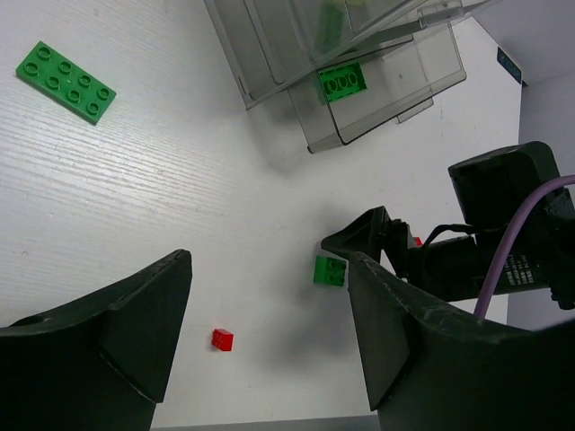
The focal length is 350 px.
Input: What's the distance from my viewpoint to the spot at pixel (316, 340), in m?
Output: 0.418 m
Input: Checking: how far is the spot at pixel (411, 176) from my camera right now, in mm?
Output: 532 mm
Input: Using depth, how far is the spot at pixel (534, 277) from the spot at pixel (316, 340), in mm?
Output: 235 mm
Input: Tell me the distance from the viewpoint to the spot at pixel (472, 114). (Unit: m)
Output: 0.638 m
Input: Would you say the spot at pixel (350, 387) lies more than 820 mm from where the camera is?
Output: Nope
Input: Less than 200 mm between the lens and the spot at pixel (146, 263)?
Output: Nope
